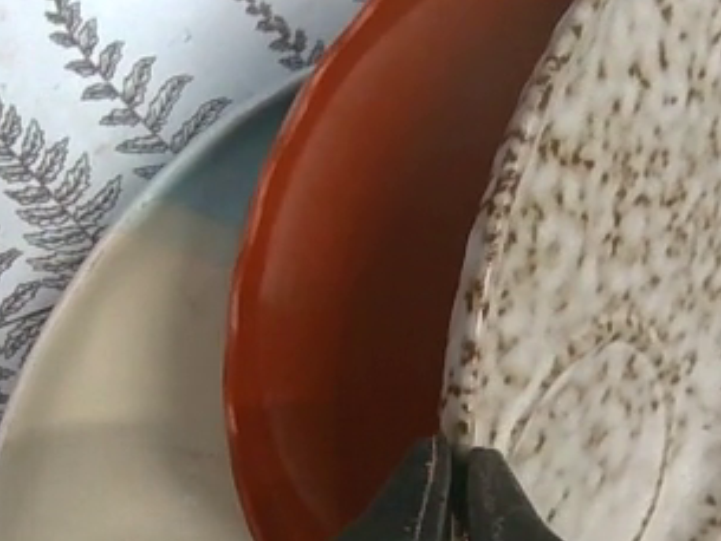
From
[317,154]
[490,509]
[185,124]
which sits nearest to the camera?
[490,509]

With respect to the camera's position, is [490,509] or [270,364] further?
[270,364]

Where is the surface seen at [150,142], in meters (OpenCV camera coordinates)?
(-0.037, -0.022, 0.171)

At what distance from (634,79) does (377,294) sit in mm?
62

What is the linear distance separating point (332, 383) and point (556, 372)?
43 millimetres

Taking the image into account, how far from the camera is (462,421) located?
0.14 m

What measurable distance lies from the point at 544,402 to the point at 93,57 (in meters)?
0.10

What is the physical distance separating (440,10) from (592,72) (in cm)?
2.8

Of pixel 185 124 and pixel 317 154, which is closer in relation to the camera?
pixel 317 154

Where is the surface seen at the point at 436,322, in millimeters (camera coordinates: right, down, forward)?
(14, 10, 173)

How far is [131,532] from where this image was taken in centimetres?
17.4

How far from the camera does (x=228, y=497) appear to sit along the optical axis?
183 mm

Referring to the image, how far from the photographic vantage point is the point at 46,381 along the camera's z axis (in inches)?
6.31

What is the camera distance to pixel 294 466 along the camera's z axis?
6.39 inches

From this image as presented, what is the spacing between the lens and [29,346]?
0.551ft

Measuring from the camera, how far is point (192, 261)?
0.560 feet

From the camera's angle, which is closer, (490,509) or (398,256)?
(490,509)

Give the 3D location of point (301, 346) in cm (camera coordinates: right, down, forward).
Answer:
(-1.0, 1.3, 15.8)

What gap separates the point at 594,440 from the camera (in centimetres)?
18.8

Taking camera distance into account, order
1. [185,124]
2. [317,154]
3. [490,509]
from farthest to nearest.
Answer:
[185,124]
[317,154]
[490,509]

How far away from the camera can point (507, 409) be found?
164 mm

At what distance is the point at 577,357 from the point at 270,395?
61mm

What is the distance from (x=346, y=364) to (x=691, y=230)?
0.278ft
